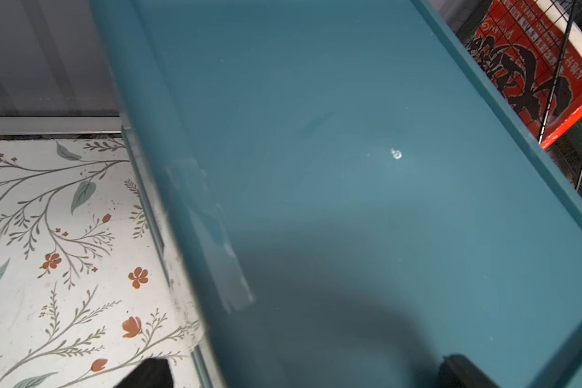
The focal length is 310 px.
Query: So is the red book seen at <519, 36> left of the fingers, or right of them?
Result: Right.
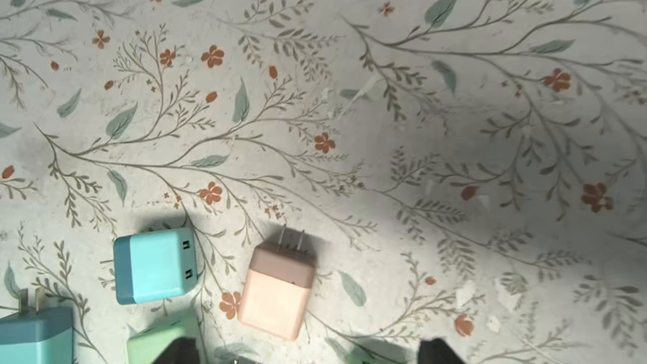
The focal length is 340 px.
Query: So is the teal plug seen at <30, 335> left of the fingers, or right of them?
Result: Left.
